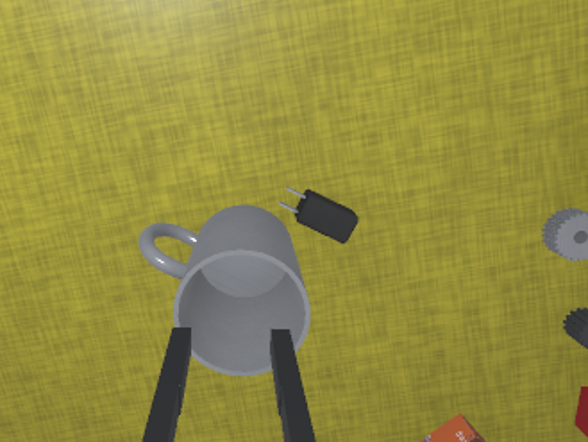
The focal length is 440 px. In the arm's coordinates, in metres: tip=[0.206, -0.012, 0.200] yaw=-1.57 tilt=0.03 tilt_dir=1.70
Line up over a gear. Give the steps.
Gear: at (574, 233)
Spot straight below the gripper: (240, 212)
Error right in the image ≈ 0.251 m
Error up in the image ≈ -0.006 m
Image right, in the arm's axes = (cos(yaw), sin(yaw)) = (cos(-1.57), sin(-1.57)) = (0.001, -1.000)
Image up, in the arm's axes = (-sin(yaw), cos(yaw)) = (1.000, 0.001)
Move = error right * image right + error up * image up = 0.251 * (0.001, -1.000) + (-0.006) * (1.000, 0.001) = (-0.006, -0.251) m
Target = tip + move = (0.206, -0.012) + (-0.006, -0.251) = (0.200, -0.263) m
Length of the move = sqrt((-0.006)^2 + (-0.251)^2) = 0.251 m
Lined up before moving (within 0.02 m)? 0.251 >= 0.02, so no
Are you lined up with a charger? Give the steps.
Charger: at (324, 215)
Spot straight below the gripper: (240, 212)
Error right in the image ≈ 0.061 m
Error up in the image ≈ 0.006 m
Image right, in the arm's axes = (cos(yaw), sin(yaw)) = (cos(-1.57), sin(-1.57)) = (0.001, -1.000)
Image up, in the arm's axes = (-sin(yaw), cos(yaw)) = (1.000, 0.001)
Move = error right * image right + error up * image up = 0.061 * (0.001, -1.000) + 0.006 * (1.000, 0.001) = (0.006, -0.061) m
Target = tip + move = (0.206, -0.012) + (0.006, -0.061) = (0.212, -0.073) m
Length of the move = sqrt(0.006^2 + (-0.061)^2) = 0.061 m
Lined up (within 0.02 m)? 0.061 >= 0.02, so no
